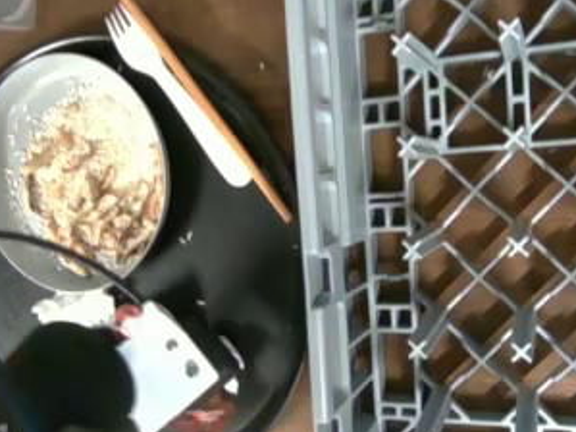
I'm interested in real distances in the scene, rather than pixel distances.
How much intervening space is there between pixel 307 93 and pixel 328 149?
1.78 inches

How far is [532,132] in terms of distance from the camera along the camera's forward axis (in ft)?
1.21

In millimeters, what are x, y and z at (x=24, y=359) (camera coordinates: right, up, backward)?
(-110, -60, -264)

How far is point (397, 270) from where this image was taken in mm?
413

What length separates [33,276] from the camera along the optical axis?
515 mm

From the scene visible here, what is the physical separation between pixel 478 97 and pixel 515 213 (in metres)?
0.07

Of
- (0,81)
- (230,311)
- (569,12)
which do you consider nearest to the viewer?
(569,12)

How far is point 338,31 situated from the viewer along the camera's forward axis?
0.38m

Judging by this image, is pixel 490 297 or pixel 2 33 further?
pixel 2 33

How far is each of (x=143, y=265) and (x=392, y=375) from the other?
0.21 metres

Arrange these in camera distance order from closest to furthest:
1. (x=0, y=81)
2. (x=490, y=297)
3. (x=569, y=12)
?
(x=569, y=12), (x=490, y=297), (x=0, y=81)

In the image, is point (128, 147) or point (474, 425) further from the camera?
point (128, 147)

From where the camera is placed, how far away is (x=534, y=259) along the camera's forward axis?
0.38m

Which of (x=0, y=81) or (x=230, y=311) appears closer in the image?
(x=230, y=311)

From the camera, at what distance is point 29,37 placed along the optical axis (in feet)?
1.72

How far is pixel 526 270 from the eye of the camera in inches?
15.07

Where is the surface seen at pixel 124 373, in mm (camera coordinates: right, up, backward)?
(-85, -83, -329)

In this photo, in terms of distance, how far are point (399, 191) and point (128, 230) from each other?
0.706 feet

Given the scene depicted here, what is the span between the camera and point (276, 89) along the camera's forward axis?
1.457ft

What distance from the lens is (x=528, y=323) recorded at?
36.0 cm

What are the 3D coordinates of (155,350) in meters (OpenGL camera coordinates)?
(-0.072, -0.073, -0.341)

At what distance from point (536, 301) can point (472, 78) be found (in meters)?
0.14

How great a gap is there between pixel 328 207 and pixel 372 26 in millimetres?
126
